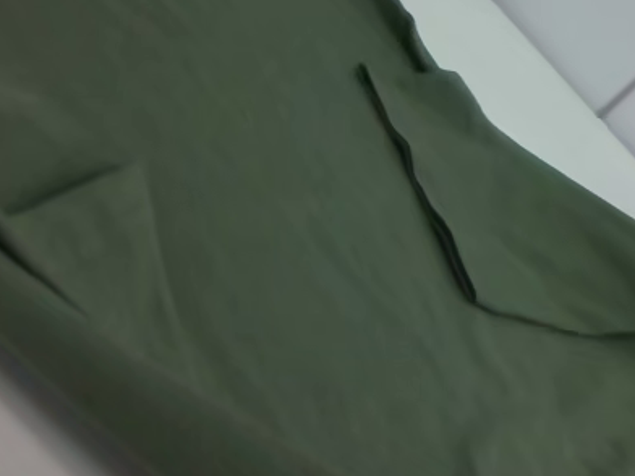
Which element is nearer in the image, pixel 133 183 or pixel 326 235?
pixel 133 183

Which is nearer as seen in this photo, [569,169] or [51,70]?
[51,70]

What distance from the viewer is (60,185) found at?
0.314m

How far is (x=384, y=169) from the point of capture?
490 mm

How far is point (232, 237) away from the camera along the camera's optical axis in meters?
0.359

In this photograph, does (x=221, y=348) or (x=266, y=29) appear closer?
(x=221, y=348)

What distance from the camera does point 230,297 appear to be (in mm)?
337

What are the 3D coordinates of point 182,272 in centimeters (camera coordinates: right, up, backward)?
(-4.5, -1.1, -32.7)

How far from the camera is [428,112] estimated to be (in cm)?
58.5

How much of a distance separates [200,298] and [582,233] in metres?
0.321

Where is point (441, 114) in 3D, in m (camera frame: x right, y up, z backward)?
(0.075, 0.076, -0.597)

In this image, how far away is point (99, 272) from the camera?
0.990 feet

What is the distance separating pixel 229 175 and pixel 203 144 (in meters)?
0.017

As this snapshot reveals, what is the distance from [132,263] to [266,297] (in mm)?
56

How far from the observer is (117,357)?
0.279 m

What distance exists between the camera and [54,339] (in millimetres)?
271

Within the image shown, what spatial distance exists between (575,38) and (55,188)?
71.8cm

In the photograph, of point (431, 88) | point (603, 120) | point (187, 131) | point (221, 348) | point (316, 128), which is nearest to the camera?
point (221, 348)

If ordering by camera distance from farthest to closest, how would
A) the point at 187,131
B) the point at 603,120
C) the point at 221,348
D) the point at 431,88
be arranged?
the point at 603,120 > the point at 431,88 > the point at 187,131 > the point at 221,348

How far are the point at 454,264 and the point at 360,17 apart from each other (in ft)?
0.716

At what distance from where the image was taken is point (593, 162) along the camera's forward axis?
0.780 metres

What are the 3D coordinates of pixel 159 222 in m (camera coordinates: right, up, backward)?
(-0.053, 0.005, -0.335)

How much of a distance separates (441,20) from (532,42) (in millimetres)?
200
